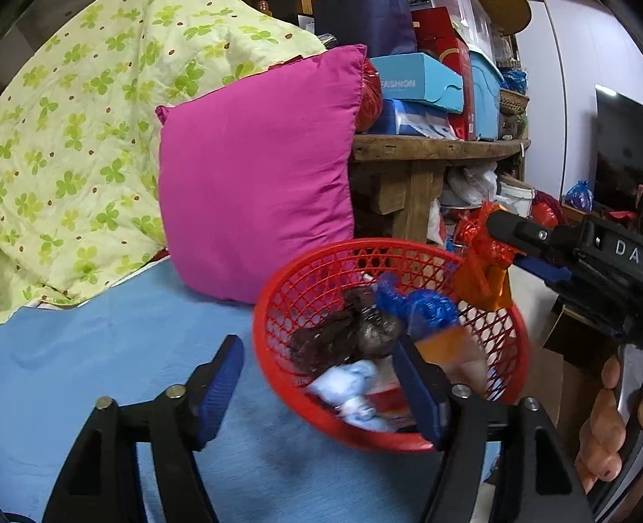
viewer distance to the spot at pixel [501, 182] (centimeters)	139
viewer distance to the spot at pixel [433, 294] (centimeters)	26
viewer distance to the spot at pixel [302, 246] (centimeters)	32
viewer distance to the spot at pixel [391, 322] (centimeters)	23
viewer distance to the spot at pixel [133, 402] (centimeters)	26
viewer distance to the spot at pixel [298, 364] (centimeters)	23
